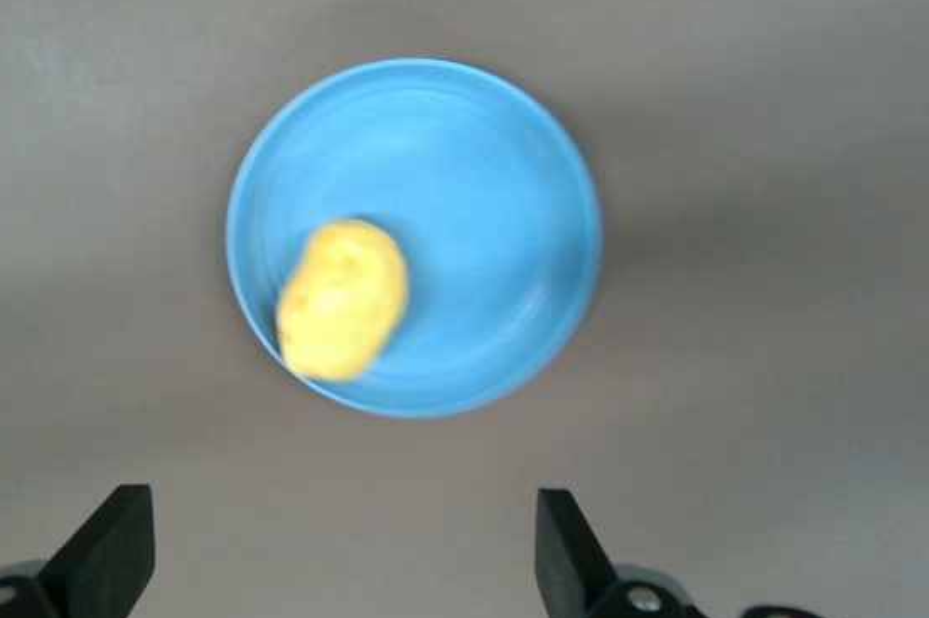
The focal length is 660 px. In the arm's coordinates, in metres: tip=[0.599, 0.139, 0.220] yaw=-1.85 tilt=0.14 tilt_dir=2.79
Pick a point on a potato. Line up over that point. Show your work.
Potato: pixel (343, 298)
Where the gripper would land: (372, 297)
Gap right in the image ≈ -0.015 m
Gap up in the image ≈ 0.000 m
Image right, in the arm's axes = (cos(yaw), sin(yaw)) = (cos(-1.85), sin(-1.85)) = (-0.276, -0.961)
Image up, in the arm's axes = (-sin(yaw), cos(yaw)) = (0.961, -0.276)
Move = gap right * image right + gap up * image up = -0.015 * (-0.276, -0.961) + 0.000 * (0.961, -0.276) = (0.004, 0.014) m
New position = tip + move = (0.599, 0.139) + (0.004, 0.014) = (0.603, 0.153) m
Distance to move = sqrt(0.004^2 + 0.014^2) = 0.015 m
Lined up already (within 0.02 m)? 0.015 < 0.02, so yes
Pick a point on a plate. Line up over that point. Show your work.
Plate: pixel (432, 150)
Where the gripper would land: (372, 297)
Gap right in the image ≈ 0.033 m
Gap up in the image ≈ 0.071 m
Image right, in the arm's axes = (cos(yaw), sin(yaw)) = (cos(-1.85), sin(-1.85)) = (-0.276, -0.961)
Image up, in the arm's axes = (-sin(yaw), cos(yaw)) = (0.961, -0.276)
Move = gap right * image right + gap up * image up = 0.033 * (-0.276, -0.961) + 0.071 * (0.961, -0.276) = (0.059, -0.051) m
New position = tip + move = (0.599, 0.139) + (0.059, -0.051) = (0.658, 0.088) m
Distance to move = sqrt(0.059^2 + (-0.051)^2) = 0.078 m
Lined up already (within 0.02 m)? 0.078 >= 0.02, so no
